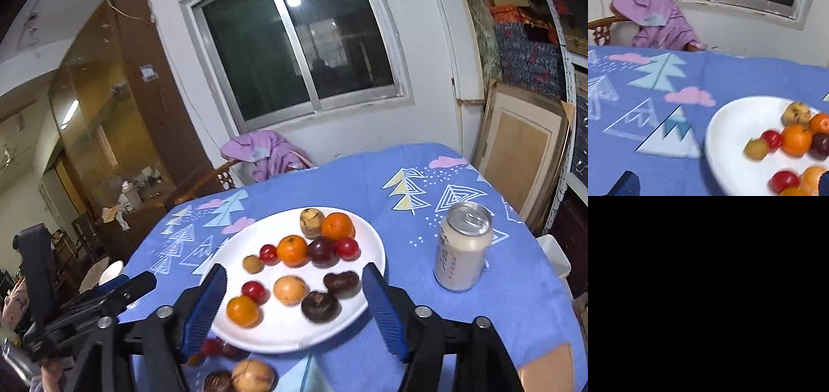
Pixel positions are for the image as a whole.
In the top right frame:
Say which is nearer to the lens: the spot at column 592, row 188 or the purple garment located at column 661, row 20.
spot at column 592, row 188
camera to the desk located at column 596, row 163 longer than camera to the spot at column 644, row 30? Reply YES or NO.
NO.
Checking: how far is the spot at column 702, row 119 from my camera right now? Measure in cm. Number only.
34.1
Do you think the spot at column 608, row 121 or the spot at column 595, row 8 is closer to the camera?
spot at column 608, row 121
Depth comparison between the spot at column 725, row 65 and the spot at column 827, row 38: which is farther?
spot at column 827, row 38
